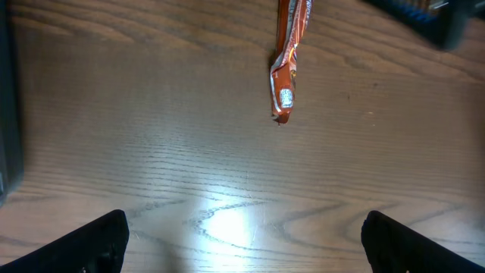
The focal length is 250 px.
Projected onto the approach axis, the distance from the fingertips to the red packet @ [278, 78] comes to 18.6 centimetres.
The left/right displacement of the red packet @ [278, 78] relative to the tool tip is 3.6 centimetres to the right.
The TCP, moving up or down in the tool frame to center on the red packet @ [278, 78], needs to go 1.4 centimetres up.
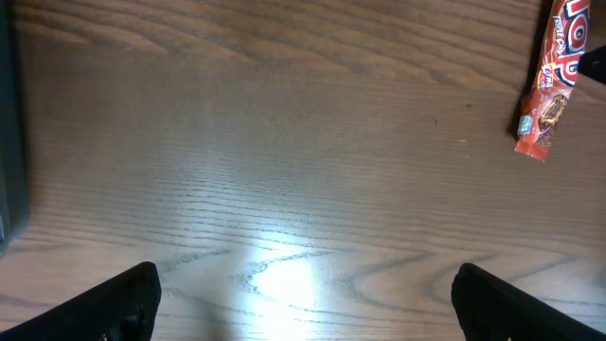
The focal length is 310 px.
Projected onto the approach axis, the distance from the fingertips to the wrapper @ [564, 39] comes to 23.5 centimetres.
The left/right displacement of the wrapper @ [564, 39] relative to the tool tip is 23.9 centimetres to the right.
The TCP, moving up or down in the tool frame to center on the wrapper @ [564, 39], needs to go 5.8 centimetres up.
